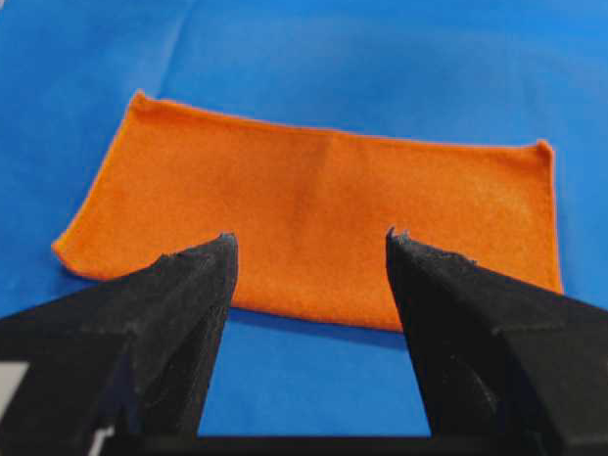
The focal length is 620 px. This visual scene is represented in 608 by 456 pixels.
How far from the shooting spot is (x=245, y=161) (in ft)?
1.382

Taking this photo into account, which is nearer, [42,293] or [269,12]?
[42,293]

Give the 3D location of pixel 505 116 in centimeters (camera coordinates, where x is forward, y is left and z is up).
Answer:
(45.6, -14.7, 8.1)

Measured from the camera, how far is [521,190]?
401 millimetres

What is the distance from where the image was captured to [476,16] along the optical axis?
52.8cm

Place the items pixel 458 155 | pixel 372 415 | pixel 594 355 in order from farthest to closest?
pixel 458 155 → pixel 372 415 → pixel 594 355

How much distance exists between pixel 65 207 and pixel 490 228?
10.66 inches

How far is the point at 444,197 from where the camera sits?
0.399m

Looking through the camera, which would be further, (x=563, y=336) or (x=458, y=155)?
(x=458, y=155)

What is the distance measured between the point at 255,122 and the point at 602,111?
0.842 feet

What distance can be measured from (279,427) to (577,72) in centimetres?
35.8

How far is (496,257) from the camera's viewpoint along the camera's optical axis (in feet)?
1.229

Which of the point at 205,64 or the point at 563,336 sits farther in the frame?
the point at 205,64

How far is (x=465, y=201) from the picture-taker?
15.65 inches

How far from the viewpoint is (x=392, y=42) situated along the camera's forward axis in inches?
19.87

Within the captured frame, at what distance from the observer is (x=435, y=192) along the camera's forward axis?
1.318ft

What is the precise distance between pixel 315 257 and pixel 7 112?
25.9cm

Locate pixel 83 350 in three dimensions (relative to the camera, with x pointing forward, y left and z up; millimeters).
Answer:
(79, 28, -16)

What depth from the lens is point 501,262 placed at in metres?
0.373

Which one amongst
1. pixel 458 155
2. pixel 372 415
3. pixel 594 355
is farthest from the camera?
pixel 458 155

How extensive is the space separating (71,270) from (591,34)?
1.460ft

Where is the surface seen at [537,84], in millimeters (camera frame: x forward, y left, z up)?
(478, -178, 110)

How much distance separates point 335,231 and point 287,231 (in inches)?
1.17
